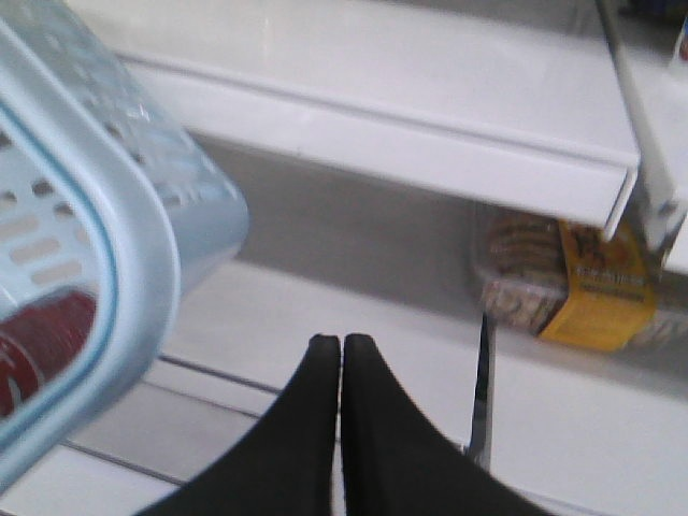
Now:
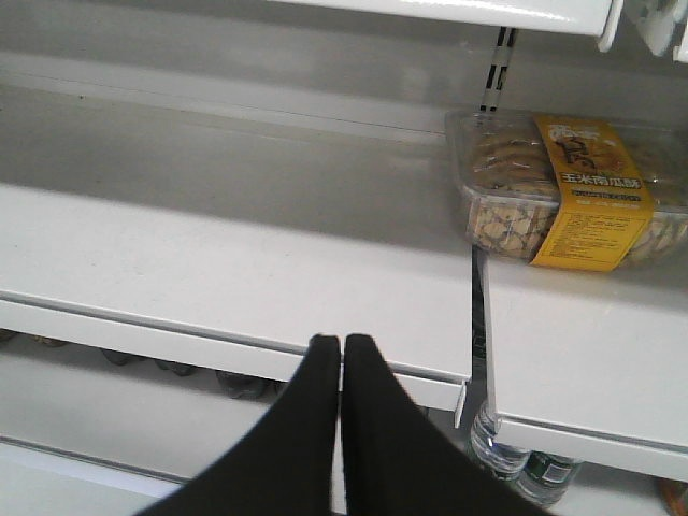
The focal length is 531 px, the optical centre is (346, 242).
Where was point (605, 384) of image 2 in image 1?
[591, 467]
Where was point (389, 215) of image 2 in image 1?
[410, 273]
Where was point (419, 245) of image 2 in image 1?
[435, 307]
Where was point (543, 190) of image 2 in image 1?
[553, 279]
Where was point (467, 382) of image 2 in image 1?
[465, 446]
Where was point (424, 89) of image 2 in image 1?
hidden
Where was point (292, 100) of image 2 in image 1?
hidden
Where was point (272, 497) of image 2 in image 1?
on the gripper
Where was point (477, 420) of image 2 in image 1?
hidden
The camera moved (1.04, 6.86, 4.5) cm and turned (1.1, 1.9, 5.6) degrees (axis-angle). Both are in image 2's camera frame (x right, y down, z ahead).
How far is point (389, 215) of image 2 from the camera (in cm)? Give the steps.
Same point in image 1: (410, 273)
Lens distortion: small
With the camera's turn undone = (410, 273) rotated by (-1.1, -1.9, -5.6) degrees = (395, 278)
Parallax in y = 278 - 215 = 63 px
Pixels from centre = 278 - 242 = 36 px
Depth = (focal length * move down - pixels from centre * move ahead) / parallax = (531 * 6.86 - 36 * 4.5) / 63 = (3642.66 - 162) / 63 = 3480.66 / 63 = 55.2 cm
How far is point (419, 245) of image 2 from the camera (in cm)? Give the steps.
Same point in image 1: (435, 307)
Lens distortion: small
With the camera's turn undone = (435, 307) rotated by (-1.1, -1.9, -5.6) degrees = (424, 309)
Parallax in y = 309 - 245 = 64 px
Pixels from centre = 309 - 242 = 67 px
Depth = (focal length * move down - pixels from centre * move ahead) / parallax = (531 * 6.86 - 67 * 4.5) / 64 = (3642.66 - 301.5) / 64 = 3341.16 / 64 = 52.2 cm
